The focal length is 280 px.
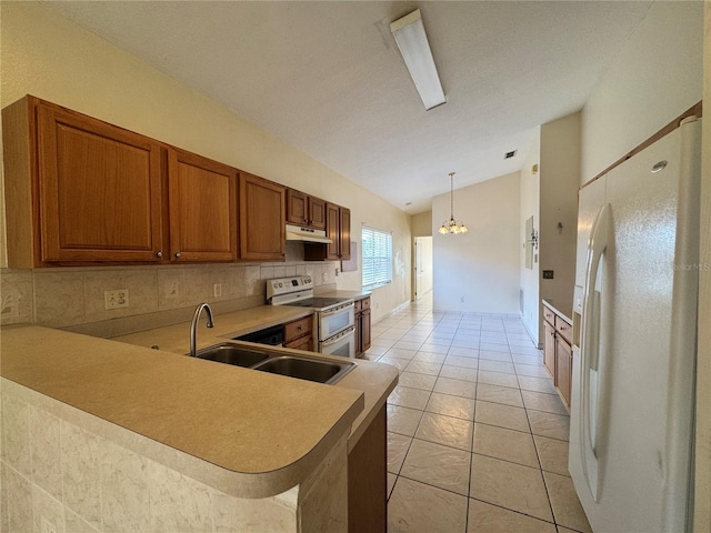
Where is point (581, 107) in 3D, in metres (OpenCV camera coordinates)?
(2.98, -2.10, 3.68)

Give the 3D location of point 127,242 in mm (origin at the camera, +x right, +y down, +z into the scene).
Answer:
(-1191, -125, 1457)

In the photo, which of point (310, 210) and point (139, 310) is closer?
point (139, 310)

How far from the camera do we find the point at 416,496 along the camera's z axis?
5.40ft

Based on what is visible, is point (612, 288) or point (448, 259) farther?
point (448, 259)

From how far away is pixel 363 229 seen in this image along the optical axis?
17.3 ft

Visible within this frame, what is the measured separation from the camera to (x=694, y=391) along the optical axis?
782 millimetres

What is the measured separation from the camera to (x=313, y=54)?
1.89 meters

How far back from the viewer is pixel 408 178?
201 inches

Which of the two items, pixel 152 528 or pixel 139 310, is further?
pixel 139 310

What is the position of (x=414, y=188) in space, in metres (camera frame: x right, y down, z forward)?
(1.24, -1.64, 5.85)

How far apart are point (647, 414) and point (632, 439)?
142 millimetres

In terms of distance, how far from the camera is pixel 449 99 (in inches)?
109

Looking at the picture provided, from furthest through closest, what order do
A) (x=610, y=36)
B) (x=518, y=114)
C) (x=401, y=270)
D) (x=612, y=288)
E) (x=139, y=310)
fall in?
(x=401, y=270) > (x=518, y=114) > (x=610, y=36) > (x=139, y=310) > (x=612, y=288)

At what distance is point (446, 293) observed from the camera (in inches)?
271

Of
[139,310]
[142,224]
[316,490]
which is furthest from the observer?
[139,310]

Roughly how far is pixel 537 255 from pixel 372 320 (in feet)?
10.2

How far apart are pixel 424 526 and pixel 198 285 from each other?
2.15 m

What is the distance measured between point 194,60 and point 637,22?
11.2 feet

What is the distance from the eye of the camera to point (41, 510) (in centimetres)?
78

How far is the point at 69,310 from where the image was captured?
1.52 metres

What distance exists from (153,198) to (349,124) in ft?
6.68

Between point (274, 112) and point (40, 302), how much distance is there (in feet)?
6.98
